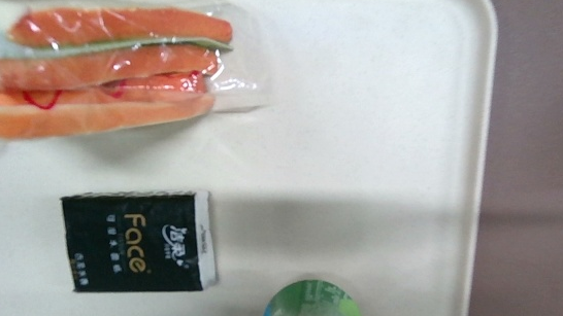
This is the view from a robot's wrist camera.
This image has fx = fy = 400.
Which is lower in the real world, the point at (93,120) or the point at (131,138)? point at (131,138)
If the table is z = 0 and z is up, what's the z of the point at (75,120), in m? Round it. 0.08
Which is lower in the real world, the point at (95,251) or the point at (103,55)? point at (95,251)
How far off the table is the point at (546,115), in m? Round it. 0.00
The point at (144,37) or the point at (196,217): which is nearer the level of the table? point at (196,217)
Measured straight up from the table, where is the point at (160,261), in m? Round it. 0.03
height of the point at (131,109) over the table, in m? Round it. 0.06
